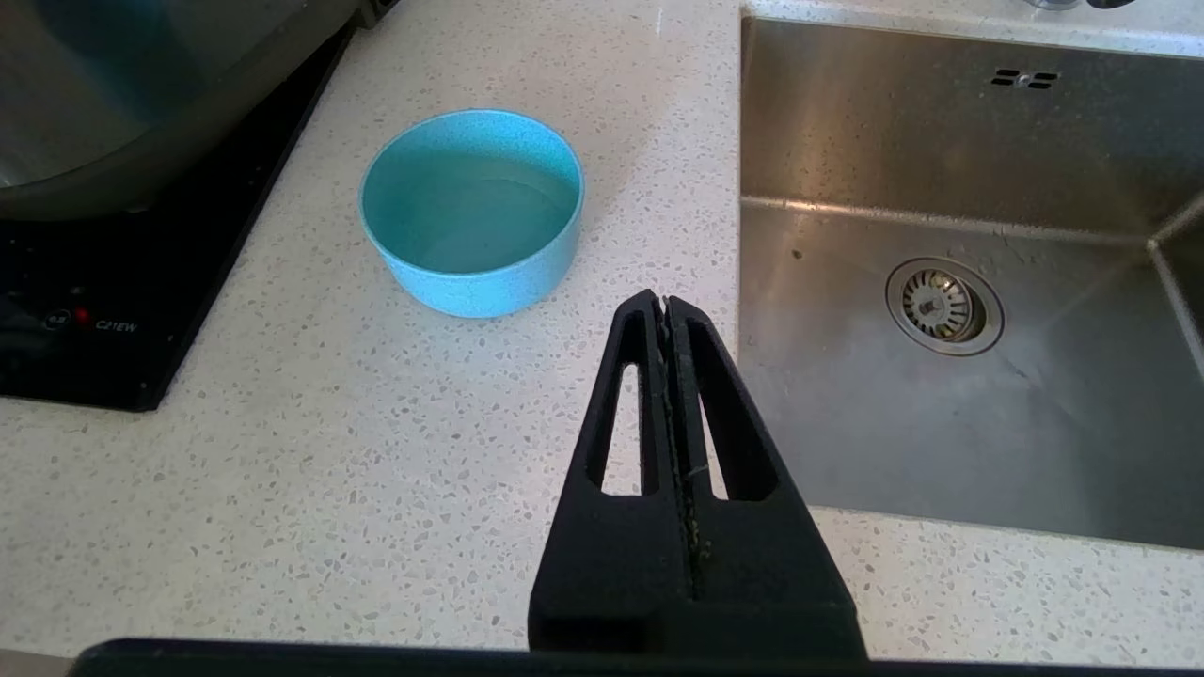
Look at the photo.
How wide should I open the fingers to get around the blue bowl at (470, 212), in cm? approx. 11.1 centimeters
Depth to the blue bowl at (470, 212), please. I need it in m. approx. 0.341 meters
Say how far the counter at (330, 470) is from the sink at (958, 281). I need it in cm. approx. 48.7 centimeters
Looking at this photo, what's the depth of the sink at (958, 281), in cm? approx. 49.8 centimeters
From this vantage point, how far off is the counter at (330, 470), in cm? approx. 27.8 centimeters
